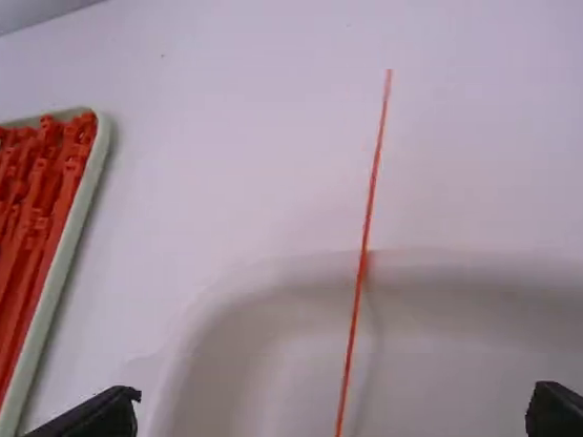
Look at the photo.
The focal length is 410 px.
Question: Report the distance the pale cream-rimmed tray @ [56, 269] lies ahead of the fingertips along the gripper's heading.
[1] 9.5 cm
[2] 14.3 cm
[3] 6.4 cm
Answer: 2

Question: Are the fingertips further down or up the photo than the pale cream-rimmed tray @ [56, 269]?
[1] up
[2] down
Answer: 2

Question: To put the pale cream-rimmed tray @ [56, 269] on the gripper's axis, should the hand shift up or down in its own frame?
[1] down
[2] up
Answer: 1

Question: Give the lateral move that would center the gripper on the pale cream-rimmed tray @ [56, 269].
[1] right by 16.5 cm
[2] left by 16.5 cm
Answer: 2

